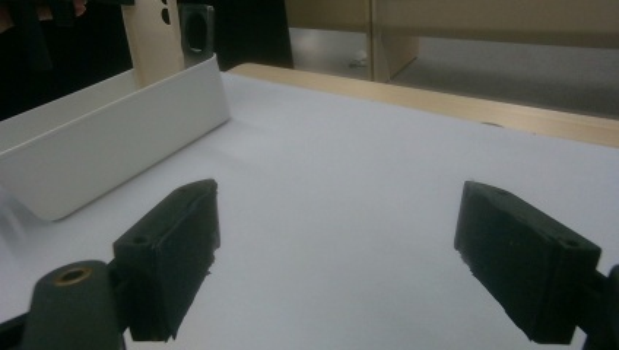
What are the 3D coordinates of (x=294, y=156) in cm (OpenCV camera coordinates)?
(-1.8, -2.1, 37.9)

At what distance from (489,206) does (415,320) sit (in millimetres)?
158

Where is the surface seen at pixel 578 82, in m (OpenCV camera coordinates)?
(1.439, -0.494, 1.681)

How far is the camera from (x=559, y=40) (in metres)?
1.327

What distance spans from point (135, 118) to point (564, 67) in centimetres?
230.6

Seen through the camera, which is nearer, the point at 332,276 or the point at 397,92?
the point at 332,276

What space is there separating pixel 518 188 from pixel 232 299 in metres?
0.265

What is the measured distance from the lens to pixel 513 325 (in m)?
0.198

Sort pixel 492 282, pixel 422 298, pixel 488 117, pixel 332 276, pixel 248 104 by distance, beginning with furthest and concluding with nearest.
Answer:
pixel 248 104
pixel 488 117
pixel 332 276
pixel 422 298
pixel 492 282

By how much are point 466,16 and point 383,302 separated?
1.647 m

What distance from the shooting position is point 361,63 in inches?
90.16

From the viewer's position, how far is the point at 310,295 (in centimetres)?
23.8

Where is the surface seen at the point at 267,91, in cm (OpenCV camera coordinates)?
(-6.9, -14.1, 53.4)

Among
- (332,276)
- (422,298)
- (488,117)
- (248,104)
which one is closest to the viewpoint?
(422,298)

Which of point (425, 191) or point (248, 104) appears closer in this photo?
point (425, 191)

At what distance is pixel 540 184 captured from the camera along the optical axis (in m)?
0.284

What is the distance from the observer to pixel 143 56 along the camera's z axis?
1.362 feet

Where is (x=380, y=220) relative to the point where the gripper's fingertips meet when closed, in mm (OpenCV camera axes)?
(54, 34, 170)

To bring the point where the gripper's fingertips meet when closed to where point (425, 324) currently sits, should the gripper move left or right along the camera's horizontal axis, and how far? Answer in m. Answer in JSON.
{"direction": "right", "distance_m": 0.068}

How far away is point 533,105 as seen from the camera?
158.6 centimetres

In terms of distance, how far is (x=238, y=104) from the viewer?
51.1 centimetres

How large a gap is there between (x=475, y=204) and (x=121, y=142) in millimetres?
384

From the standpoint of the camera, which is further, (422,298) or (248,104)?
(248,104)

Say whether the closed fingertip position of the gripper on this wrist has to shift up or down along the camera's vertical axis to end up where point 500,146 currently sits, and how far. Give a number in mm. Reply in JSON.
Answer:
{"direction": "up", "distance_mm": 36}

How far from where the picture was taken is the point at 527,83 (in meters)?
1.758

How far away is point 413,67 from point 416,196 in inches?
82.22

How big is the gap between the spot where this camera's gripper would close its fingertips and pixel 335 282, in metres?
0.152
